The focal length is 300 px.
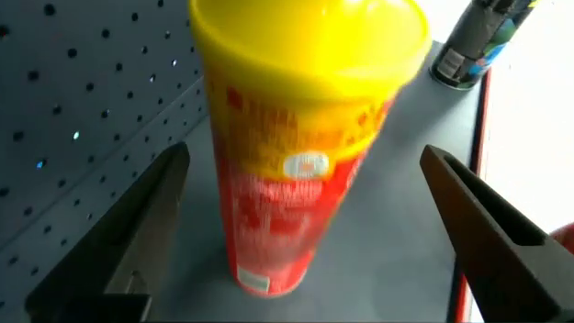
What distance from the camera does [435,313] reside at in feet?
0.76

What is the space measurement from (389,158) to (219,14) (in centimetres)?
28.8

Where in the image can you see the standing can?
[285, 181]

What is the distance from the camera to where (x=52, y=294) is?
0.211 feet

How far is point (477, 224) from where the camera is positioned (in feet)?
0.30

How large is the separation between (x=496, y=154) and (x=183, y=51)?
1.213ft

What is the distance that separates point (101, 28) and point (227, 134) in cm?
16.7

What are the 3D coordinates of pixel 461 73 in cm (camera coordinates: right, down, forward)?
(23.4, -11.7, 40.7)

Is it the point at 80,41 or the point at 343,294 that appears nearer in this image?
the point at 80,41

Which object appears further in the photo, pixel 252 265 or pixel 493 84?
pixel 493 84

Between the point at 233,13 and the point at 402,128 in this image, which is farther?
the point at 402,128

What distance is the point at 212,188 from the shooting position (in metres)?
0.29

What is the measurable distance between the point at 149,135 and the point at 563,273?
290 millimetres

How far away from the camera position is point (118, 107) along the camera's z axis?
0.784 feet

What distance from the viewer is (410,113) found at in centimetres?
38.7

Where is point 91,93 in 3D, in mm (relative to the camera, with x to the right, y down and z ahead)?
(-138, -48, 212)

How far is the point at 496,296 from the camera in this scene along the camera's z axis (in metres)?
0.08

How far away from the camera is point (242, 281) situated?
214 mm
